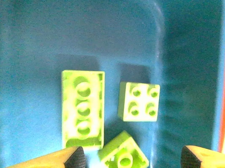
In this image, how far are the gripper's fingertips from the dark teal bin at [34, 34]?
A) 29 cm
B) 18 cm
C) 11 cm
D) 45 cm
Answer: C)
